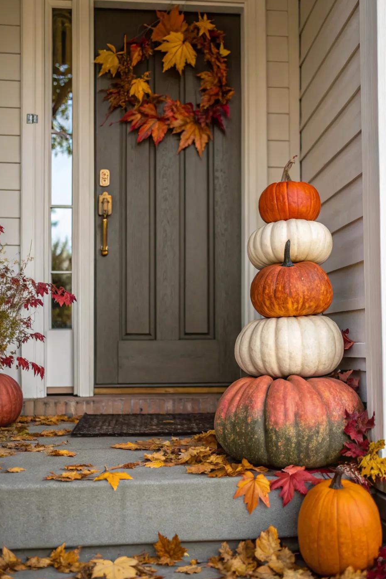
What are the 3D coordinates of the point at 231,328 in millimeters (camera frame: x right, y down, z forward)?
(241, 243, 3592)

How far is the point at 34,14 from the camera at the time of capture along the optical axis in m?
3.46

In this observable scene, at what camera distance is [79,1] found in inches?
138

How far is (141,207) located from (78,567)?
2.24m

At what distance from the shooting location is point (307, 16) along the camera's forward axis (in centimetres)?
338

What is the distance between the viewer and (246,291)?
3520 millimetres

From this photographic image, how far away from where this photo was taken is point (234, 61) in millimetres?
3675

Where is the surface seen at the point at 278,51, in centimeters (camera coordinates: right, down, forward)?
(53, -147, 360)

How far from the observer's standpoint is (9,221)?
3.41m

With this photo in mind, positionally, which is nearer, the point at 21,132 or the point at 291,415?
the point at 291,415

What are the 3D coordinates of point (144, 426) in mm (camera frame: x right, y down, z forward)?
(-245, 690, 2939)

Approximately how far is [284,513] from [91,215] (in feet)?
7.03

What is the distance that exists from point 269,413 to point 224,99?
2.23 m

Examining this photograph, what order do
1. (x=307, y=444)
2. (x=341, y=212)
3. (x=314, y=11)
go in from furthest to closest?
(x=314, y=11) > (x=341, y=212) > (x=307, y=444)

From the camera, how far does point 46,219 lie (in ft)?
11.4

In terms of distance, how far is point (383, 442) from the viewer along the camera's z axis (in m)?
2.05

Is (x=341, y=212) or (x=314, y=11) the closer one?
(x=341, y=212)

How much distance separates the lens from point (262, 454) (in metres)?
2.12

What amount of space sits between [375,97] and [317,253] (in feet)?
2.22

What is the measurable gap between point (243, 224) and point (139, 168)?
2.38 feet

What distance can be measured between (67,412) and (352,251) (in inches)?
72.5

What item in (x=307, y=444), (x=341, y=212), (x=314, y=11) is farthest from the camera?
(x=314, y=11)
